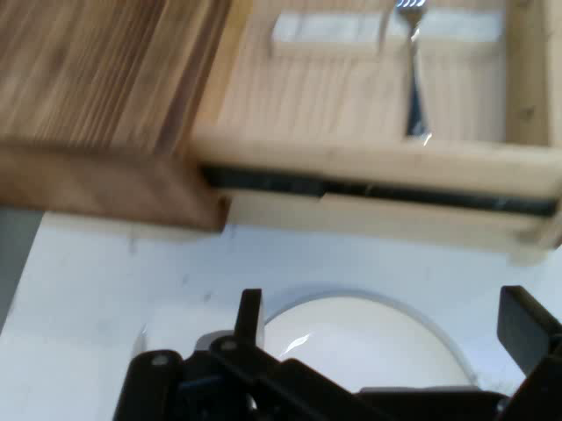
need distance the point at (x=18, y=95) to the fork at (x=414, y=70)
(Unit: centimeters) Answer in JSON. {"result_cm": 34.9}
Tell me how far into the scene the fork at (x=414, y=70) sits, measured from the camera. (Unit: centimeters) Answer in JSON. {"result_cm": 51.2}
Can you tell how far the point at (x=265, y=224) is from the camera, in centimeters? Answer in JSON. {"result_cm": 48.4}
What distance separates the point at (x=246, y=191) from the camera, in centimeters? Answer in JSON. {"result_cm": 42.8}
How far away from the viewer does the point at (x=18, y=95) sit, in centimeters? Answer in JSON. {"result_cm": 42.3}
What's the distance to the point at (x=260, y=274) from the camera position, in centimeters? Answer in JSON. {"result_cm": 46.2}
